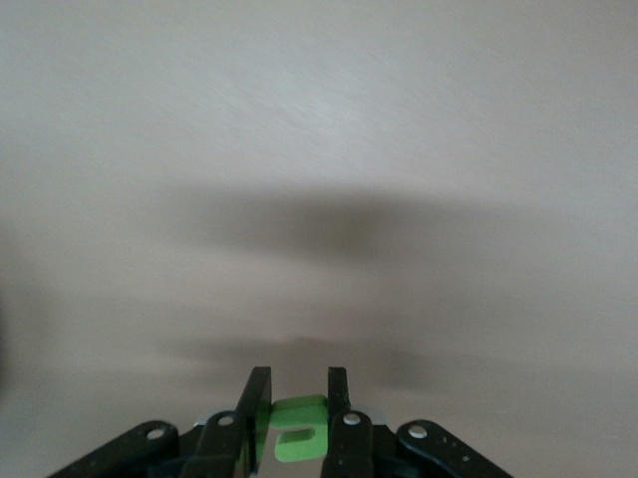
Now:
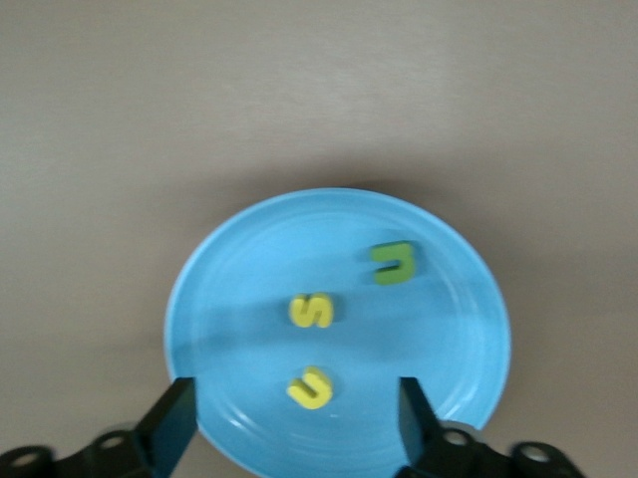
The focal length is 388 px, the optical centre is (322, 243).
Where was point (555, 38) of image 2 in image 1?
[81, 55]
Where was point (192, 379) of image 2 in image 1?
on the gripper
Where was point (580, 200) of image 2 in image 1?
[96, 239]
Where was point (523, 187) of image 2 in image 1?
[37, 205]
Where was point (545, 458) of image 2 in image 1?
on the gripper
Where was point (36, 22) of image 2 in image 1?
out of view
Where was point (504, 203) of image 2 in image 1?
[16, 216]
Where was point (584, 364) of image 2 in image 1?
[92, 421]
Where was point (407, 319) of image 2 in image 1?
out of view
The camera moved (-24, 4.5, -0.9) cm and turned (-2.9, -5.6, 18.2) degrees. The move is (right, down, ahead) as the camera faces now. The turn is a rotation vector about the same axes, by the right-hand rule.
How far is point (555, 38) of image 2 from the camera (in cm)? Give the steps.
Match in image 1: (81, 55)
Lens distortion: small
With the camera's turn undone = (81, 55) rotated by (2.9, 5.6, -18.2) degrees = (79, 119)
Shift in x = 79 - 555 = -476 px
Pixels from centre = 79 - 322 = -243 px
Depth = (focal length * move right - pixels from centre * move ahead) / shift = (388 * (-24) - (-243) * (-0.9)) / (-476) = (-9312 - 218.7) / (-476) = -9530.7 / (-476) = 20.0 cm
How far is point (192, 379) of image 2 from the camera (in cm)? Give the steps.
Match in image 1: it moves with the camera, so can't triangulate
Depth: about 15.0 cm
